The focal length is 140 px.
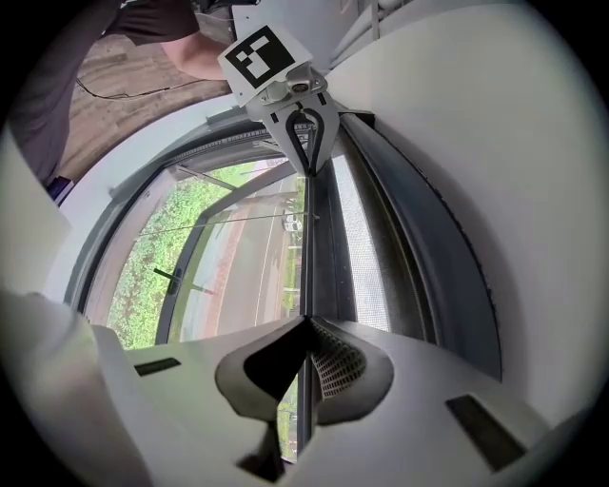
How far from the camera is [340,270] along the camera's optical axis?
0.408 ft

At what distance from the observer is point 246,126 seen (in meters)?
0.356

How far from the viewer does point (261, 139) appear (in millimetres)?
375

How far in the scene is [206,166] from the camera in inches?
17.93

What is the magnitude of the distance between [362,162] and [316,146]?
2.60 inches

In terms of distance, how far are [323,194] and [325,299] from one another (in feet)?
0.385

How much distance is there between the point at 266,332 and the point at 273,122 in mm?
222

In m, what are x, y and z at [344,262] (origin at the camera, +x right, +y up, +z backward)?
(0.035, -0.014, -0.127)

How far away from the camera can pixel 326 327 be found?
0.280 feet

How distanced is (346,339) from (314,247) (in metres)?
0.086

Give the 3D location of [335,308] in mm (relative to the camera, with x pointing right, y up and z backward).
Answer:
(24, -52, -113)

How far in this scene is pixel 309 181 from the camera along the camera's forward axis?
0.612 feet

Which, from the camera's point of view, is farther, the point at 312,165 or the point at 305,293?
the point at 312,165

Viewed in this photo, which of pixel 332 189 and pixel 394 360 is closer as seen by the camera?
pixel 394 360

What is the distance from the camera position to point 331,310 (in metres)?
0.112

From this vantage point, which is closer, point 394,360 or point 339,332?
point 394,360

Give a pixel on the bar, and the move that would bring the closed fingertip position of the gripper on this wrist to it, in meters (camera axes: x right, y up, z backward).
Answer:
(309, 238), offset (0.011, 0.061, -0.035)

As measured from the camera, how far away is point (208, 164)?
0.444m
